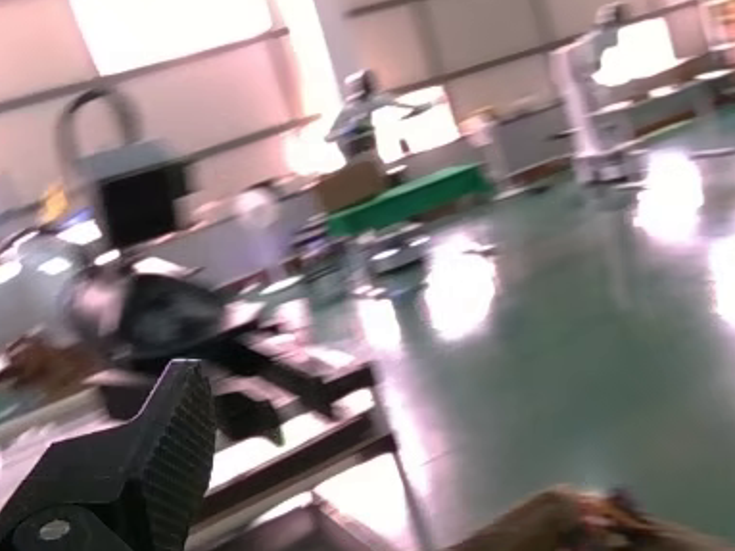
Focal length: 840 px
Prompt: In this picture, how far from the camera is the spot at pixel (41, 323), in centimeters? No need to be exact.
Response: 65cm.

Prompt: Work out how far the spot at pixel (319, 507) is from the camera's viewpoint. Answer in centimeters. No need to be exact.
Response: 199cm.

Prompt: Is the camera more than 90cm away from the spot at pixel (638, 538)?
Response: No.

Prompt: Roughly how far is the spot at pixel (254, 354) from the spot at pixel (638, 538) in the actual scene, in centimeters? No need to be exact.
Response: 27cm.

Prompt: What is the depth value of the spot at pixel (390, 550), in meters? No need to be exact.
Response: 1.61m.

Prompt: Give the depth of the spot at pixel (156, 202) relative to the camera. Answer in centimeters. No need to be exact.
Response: 47cm.

